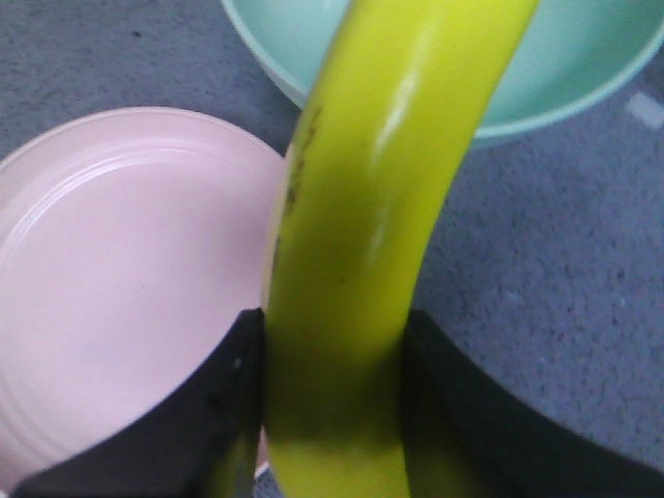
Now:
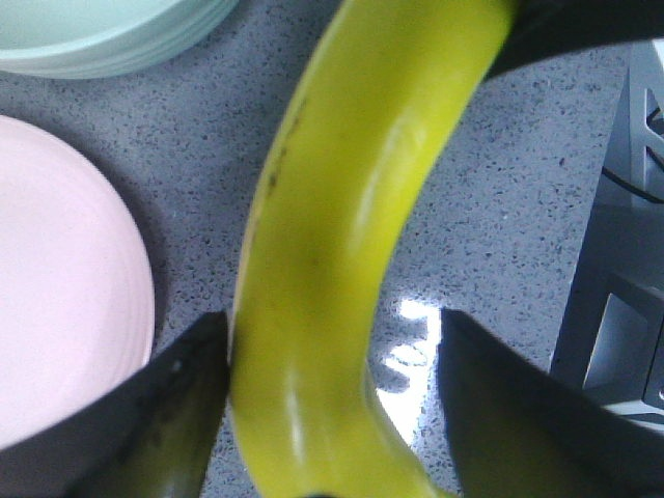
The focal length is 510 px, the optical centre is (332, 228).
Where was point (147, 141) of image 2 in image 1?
hidden
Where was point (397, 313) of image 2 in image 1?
hidden
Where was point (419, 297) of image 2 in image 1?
hidden
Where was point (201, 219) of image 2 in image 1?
hidden
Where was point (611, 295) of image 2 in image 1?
out of view
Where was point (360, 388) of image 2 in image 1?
moved
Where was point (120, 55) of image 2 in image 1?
hidden
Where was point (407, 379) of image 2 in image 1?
out of view
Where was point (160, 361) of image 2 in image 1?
on the gripper
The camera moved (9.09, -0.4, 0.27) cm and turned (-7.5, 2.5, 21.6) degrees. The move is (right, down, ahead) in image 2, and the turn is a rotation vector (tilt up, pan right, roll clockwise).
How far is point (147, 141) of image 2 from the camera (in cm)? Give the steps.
In image 1: hidden, so can't triangulate
Depth ~ 27.2 cm
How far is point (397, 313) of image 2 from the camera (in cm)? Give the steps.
In image 1: hidden, so can't triangulate
Depth ~ 26.3 cm
